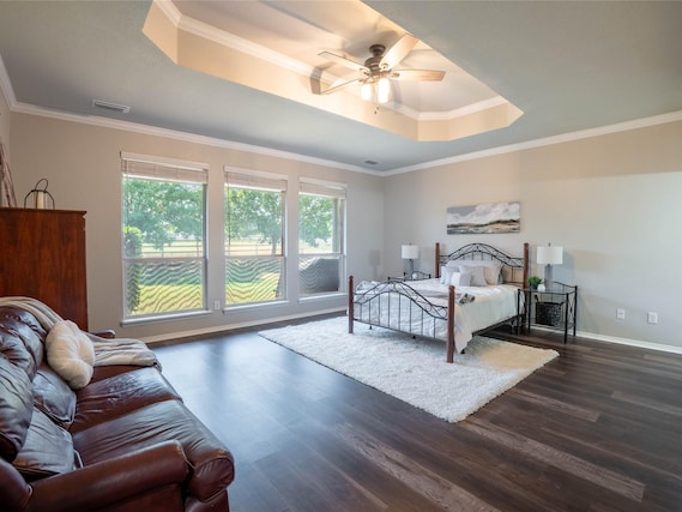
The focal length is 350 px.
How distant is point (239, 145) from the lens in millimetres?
5182

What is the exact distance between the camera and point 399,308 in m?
4.39

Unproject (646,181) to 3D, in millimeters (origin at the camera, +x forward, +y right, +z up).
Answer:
(4276, 3695, 901)

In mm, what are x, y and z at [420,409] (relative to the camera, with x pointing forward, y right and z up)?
(2741, 617, -1202)

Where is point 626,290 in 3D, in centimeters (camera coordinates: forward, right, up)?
(445, 359, -44)

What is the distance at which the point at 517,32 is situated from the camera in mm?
2538

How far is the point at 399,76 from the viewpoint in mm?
3286

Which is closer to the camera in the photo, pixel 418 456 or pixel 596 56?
pixel 418 456

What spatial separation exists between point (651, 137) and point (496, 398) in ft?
12.4

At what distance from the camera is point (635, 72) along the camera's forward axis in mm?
3123

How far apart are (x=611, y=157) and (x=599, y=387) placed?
302cm

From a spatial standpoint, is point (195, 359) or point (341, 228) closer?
point (195, 359)

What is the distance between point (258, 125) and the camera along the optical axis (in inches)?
171

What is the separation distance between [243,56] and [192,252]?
2.74 metres

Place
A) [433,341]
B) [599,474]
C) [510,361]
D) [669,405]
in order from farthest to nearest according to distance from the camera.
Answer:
[433,341], [510,361], [669,405], [599,474]

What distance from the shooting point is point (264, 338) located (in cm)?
467

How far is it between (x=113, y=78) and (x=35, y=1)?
3.22 ft

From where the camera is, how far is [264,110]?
3.85 m

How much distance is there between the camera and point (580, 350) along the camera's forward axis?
165 inches

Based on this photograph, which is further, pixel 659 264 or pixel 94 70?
pixel 659 264

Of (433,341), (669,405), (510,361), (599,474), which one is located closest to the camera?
(599,474)

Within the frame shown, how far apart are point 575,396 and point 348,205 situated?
185 inches

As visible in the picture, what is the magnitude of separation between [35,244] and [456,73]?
14.0 ft
